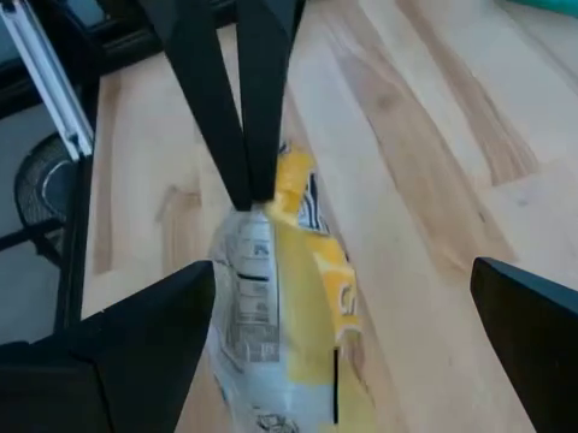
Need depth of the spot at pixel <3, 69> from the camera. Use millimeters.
About 451 mm.
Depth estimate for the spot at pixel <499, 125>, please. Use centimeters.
About 25.3 cm from the camera.
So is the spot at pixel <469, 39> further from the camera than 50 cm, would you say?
nope
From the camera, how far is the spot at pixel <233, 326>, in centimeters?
About 10.4 cm from the camera.
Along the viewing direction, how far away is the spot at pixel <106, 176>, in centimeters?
Its depth is about 34.5 cm.
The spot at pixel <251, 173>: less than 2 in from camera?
nope
